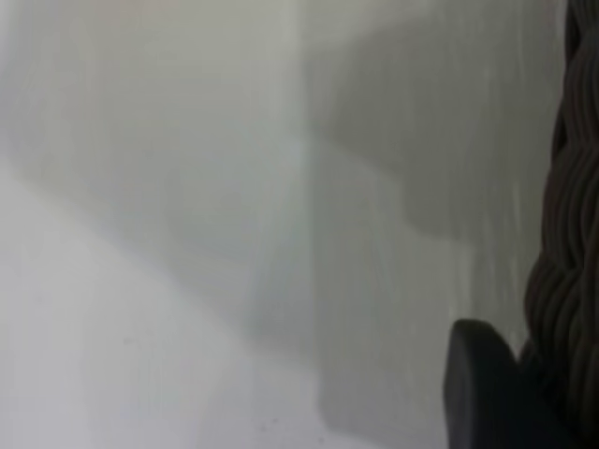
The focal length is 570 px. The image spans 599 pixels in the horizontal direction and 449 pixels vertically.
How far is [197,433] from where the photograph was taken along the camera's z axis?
0.724 feet

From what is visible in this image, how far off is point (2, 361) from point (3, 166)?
0.083 metres

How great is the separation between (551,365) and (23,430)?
0.222m

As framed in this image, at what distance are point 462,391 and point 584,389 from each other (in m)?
0.021

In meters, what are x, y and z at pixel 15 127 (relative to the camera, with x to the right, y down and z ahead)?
(-0.120, -0.043, 0.240)

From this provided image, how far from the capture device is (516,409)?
9.2 centimetres

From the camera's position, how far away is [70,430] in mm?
239

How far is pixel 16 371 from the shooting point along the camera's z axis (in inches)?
9.68

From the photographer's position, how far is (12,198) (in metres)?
0.242

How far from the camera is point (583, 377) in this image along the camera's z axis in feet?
0.340

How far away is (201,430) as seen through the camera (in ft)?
0.722

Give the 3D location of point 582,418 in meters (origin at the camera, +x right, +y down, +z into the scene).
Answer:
(0.049, 0.033, 0.103)

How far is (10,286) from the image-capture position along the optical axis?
0.244 m

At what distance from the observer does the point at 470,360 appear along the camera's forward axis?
0.107 meters

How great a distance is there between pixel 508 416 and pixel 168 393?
163 millimetres

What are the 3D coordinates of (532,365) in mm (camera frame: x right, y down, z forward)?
(47, 28, 120)
